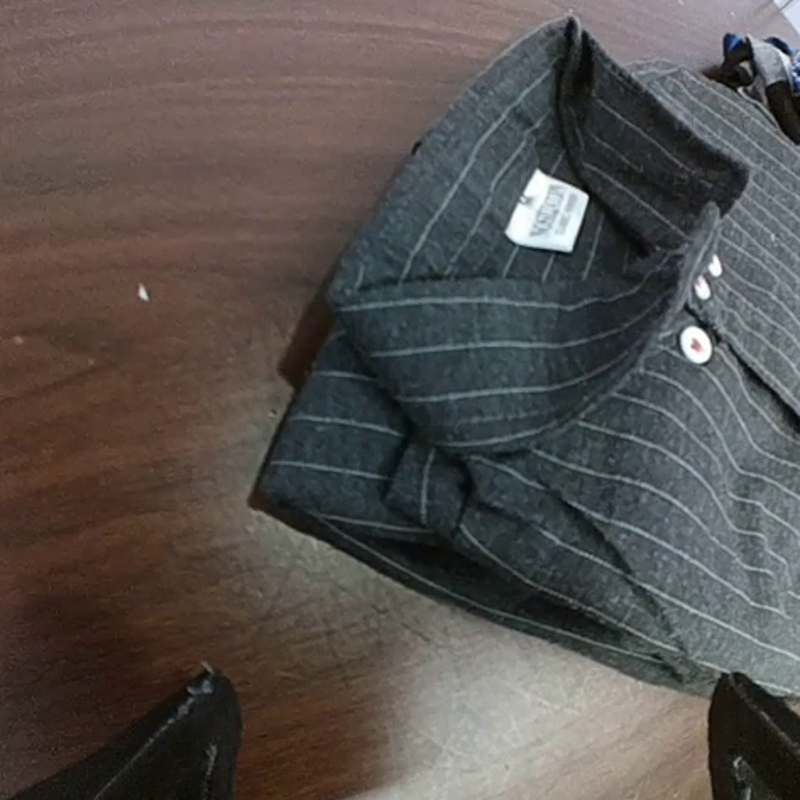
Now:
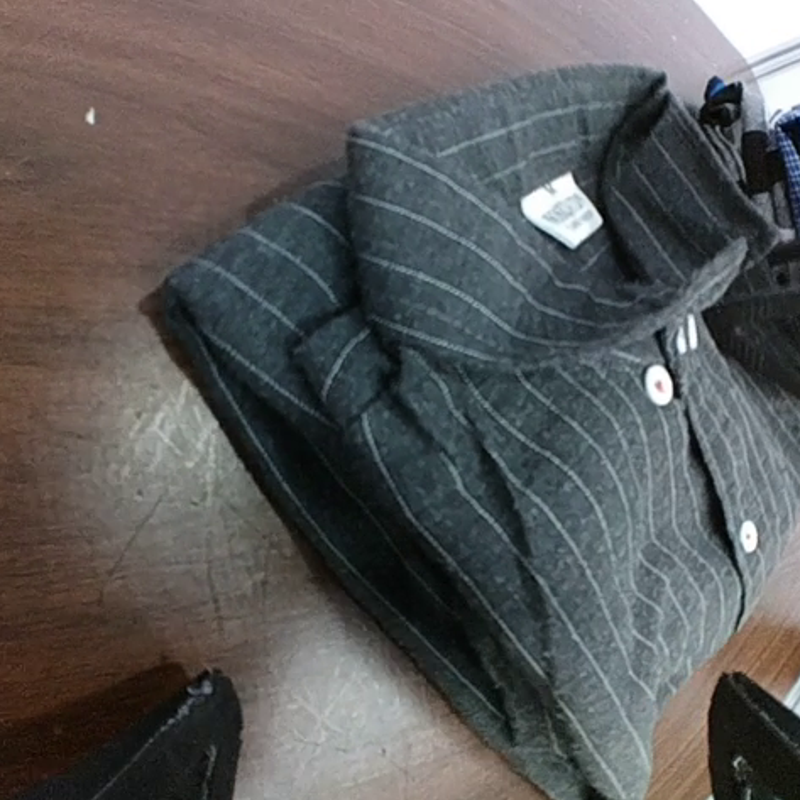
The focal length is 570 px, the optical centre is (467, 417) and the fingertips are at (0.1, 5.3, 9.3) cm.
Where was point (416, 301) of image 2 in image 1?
[458, 418]
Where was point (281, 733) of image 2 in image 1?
[412, 764]
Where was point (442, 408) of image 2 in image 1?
[518, 489]
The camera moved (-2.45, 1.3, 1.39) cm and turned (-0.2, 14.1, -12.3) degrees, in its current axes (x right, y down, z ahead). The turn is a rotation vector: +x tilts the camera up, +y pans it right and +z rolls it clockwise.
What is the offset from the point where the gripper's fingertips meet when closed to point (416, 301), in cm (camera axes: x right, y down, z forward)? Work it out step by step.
In image 1: (458, 418)
Lens distortion: small
Corrected for the turn = (458, 418) rotated by (0.2, -14.1, 12.3) degrees = (316, 399)
Shift in x = 316 − 416 = -100 px
Pixels from centre = 316 − 467 = -151 px
Depth = (focal length × move right − pixels from centre × move ahead) ÷ shift = (570 × (-2.45) − (-151) × 1.39) ÷ (-100) = (-1396.5 − (-209.89)) ÷ (-100) = -1186.61 ÷ (-100) = 11.9 cm
Right of the camera = (x − centre x) × depth ÷ focal length = (416 − 467) × 11.9 ÷ 570 = -1.1 cm
Down from the camera = (y − centre y) × depth ÷ focal length = (301 − 417) × 11.9 ÷ 570 = -2.4 cm
Offset = (right, down, depth) − fingertips = (-1.1, -2.4, 11.9) − (0.1, 5.3, 9.3) = (-1.2, -7.7, 2.6) cm
Would the fingertips close on that exact spot? no
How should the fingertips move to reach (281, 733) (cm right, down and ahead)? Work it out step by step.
In image 1: (412, 764)
Lens distortion: large, but it has little effect on this depth
Corrected for the turn = (412, 764) rotated by (0.2, -14.1, 12.3) degrees = (185, 750)
Shift in x = 185 − 281 = -96 px
Pixels from centre = 185 − 467 = -282 px
Depth = (focal length × move right − pixels from centre × move ahead) ÷ shift = (570 × (-2.45) − (-282) × 1.39) ÷ (-96) = (-1396.5 − (-391.98)) ÷ (-96) = -1004.52 ÷ (-96) = 10.5 cm
Right of the camera ≈ -4.0 cm
Down from the camera ≈ 6.8 cm
Offset = (right, down, depth) − fingertips = (-4.0, 6.8, 10.5) − (0.1, 5.3, 9.3) = (-4.1, 1.5, 1.2) cm
Would the fingertips close on that exact spot? no
